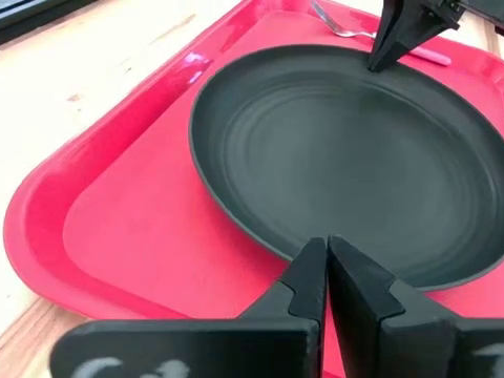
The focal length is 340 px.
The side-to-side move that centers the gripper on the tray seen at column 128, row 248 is 0.110 meters to the left.
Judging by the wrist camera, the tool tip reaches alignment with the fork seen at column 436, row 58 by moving up.
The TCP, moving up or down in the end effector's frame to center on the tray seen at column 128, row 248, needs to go 0.046 meters down.
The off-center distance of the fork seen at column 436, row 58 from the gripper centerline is 0.167 meters to the right.
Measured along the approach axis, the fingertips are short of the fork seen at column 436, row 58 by 0.360 meters.
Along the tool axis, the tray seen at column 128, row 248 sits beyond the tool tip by 0.083 meters.
